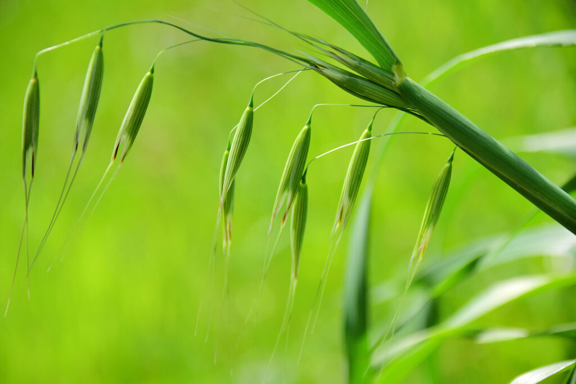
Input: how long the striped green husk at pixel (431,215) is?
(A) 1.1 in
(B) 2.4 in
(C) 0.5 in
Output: (A) 1.1 in
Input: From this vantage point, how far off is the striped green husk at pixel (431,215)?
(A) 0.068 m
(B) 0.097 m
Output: (B) 0.097 m
